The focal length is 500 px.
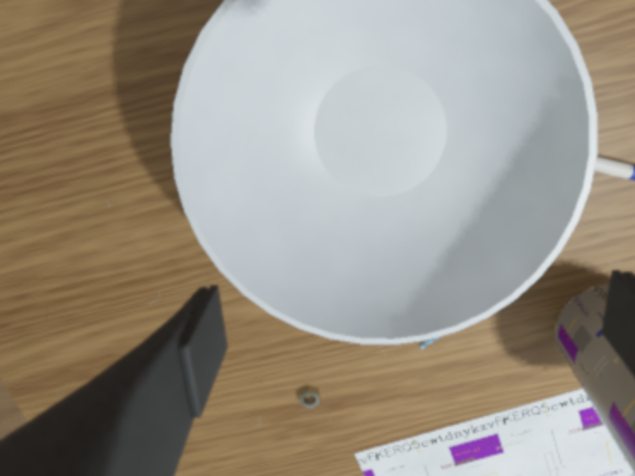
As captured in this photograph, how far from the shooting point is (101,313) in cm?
35.5

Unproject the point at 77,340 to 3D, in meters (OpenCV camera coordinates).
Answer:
(-0.159, 0.067, 0.365)

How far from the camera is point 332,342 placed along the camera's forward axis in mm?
350

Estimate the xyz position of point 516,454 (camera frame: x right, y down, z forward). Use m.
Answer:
(0.152, 0.163, 0.378)

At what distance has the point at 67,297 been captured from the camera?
1.155ft

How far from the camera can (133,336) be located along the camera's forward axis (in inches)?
14.20

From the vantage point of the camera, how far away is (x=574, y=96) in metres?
0.211

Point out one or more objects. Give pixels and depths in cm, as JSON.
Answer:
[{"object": "bowl", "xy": [384, 135], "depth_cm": 28.7}, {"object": "nut", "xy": [309, 400], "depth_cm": 36.9}]

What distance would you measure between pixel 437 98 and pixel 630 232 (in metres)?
0.153

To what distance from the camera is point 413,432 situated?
1.235ft

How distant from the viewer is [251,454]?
395mm

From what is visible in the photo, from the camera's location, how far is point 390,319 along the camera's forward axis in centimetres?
26.9
